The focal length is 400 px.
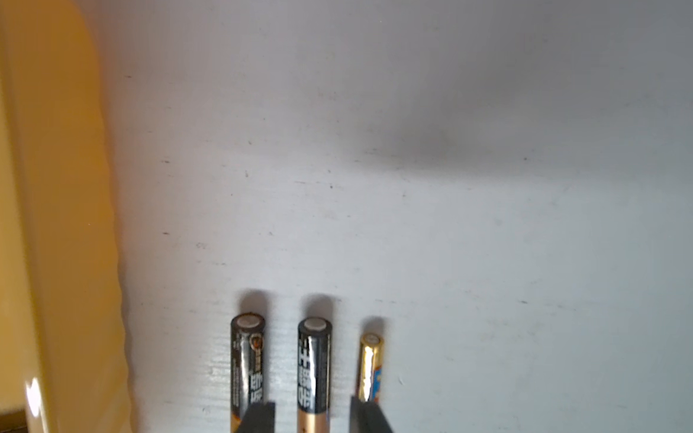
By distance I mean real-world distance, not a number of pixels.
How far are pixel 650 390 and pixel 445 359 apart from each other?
0.276ft

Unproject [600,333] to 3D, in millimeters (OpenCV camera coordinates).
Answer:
(100, 43, 173)

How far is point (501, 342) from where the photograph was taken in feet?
0.561

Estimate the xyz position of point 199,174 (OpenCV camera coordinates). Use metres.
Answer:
(-0.057, -0.015, 0.148)

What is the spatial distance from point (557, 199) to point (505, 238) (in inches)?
0.90

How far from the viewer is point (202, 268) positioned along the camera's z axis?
0.513 feet

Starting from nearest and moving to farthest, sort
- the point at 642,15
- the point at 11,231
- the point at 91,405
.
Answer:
the point at 11,231
the point at 91,405
the point at 642,15

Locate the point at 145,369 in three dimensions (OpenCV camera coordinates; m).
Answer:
(-0.086, 0.061, 0.165)

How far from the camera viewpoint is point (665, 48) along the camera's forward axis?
149 mm

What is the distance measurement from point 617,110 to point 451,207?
0.066 meters

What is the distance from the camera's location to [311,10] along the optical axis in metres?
0.138

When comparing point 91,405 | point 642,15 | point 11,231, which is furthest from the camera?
point 642,15

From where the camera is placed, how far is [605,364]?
176mm

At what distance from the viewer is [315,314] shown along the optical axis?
0.164 meters

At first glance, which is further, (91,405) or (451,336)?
(451,336)

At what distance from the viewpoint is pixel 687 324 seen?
0.570 feet

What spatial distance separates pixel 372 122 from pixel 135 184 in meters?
0.094

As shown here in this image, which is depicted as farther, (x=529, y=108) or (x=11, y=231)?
(x=529, y=108)

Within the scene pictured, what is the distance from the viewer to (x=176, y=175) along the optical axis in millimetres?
147

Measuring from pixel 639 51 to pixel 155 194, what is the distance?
18.2cm

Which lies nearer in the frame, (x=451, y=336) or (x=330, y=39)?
(x=330, y=39)

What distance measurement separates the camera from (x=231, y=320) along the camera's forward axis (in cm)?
15.5

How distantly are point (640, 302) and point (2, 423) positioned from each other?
27.2cm
